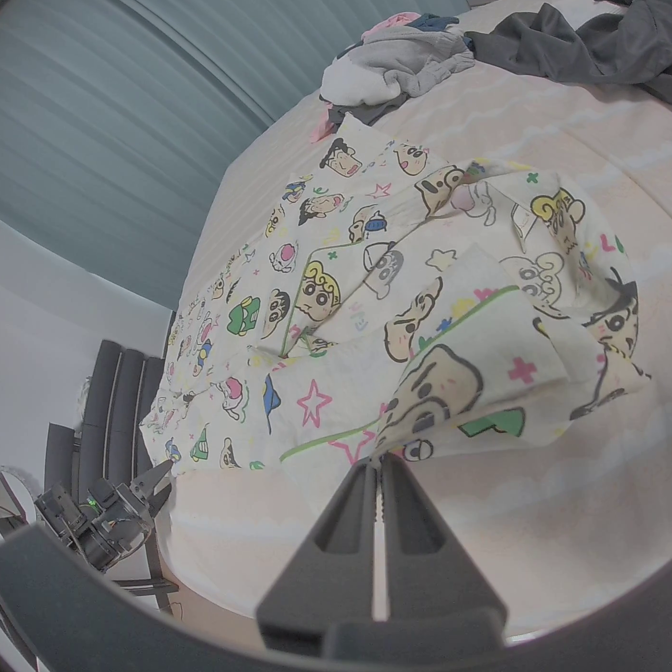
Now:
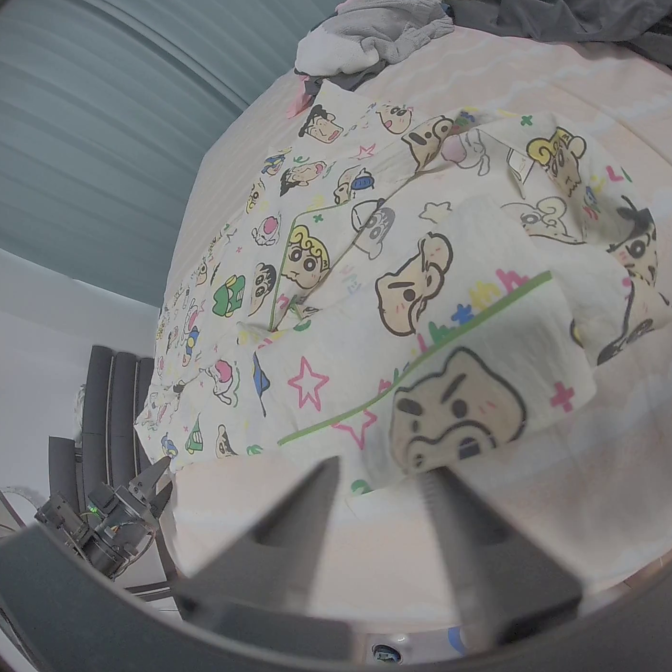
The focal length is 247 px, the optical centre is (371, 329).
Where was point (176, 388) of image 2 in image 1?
[186, 397]
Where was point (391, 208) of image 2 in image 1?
[401, 251]
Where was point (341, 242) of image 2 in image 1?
[352, 280]
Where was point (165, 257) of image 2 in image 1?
[182, 261]
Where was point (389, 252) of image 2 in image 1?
[395, 294]
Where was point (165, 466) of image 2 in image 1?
[167, 469]
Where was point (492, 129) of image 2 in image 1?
[500, 183]
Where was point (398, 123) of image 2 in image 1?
[413, 164]
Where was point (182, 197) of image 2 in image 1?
[204, 205]
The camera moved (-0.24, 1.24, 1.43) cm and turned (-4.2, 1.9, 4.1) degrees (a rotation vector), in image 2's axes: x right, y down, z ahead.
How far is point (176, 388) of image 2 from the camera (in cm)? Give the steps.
In image 1: (186, 397)
Lens distortion: too large to triangulate
Depth ≈ 24.2 cm
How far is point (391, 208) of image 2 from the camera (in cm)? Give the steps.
In image 1: (401, 251)
Lens distortion: too large to triangulate
Depth ≈ 16.6 cm
